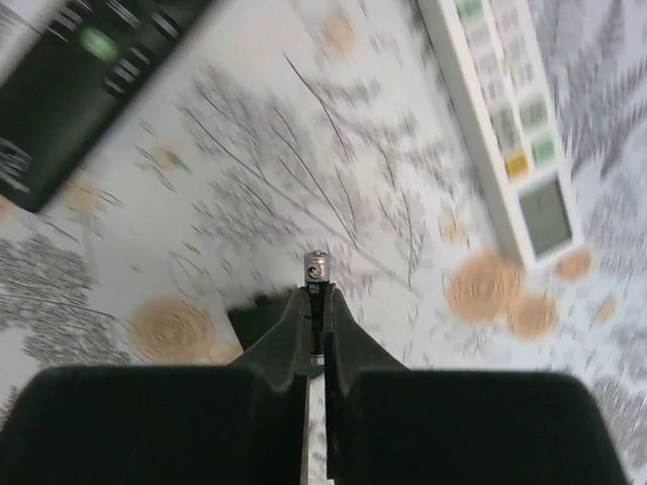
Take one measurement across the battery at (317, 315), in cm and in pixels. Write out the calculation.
Physical size ≈ 3.9 cm
Opposite edges: (317, 251), (317, 364)
Apparent size = 364 - 251 = 113 px
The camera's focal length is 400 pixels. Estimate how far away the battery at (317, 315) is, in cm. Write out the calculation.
Distance from the camera = focal length · physical size / apparent size = 400 · 3.9 / 113 = 13.8 cm
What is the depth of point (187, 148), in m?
0.174
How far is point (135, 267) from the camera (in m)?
0.188
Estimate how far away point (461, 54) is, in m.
0.161
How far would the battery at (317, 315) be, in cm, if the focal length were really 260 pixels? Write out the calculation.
Distance from the camera = focal length · physical size / apparent size = 260 · 3.9 / 113 = 9.0 cm
